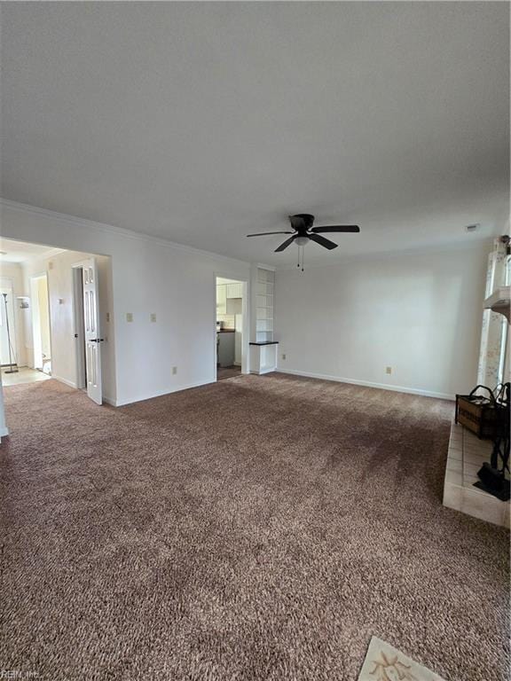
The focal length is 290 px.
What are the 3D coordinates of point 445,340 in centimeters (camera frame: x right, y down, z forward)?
(304, 1, 465)

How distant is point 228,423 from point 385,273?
3.82 meters

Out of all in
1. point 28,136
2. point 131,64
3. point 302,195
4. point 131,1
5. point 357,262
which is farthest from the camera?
point 357,262

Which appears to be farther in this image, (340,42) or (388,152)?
(388,152)

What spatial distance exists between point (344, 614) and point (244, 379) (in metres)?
4.57

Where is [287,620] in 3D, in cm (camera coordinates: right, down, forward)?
(14, 123, 127)

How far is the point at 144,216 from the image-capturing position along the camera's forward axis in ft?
11.1

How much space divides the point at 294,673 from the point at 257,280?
5887mm

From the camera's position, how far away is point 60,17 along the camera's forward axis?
3.61 ft

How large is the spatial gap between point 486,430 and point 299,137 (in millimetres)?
2886

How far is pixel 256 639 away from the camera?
1195 millimetres

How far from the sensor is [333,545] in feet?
5.54

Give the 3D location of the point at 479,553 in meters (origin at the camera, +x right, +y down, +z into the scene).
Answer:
(1.27, 1.21, 1.64)

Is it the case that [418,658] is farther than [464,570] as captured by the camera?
No

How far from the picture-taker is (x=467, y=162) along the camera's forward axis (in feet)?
6.84

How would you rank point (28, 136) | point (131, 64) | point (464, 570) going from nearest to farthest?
1. point (131, 64)
2. point (464, 570)
3. point (28, 136)

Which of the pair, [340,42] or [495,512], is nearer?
[340,42]

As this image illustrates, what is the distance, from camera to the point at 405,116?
1.62 meters

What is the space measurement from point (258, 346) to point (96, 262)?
3477 millimetres

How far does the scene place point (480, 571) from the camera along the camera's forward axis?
1535 millimetres

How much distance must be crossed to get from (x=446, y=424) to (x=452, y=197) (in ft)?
8.50

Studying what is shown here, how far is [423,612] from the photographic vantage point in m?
1.32

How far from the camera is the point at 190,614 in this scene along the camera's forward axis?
4.22ft
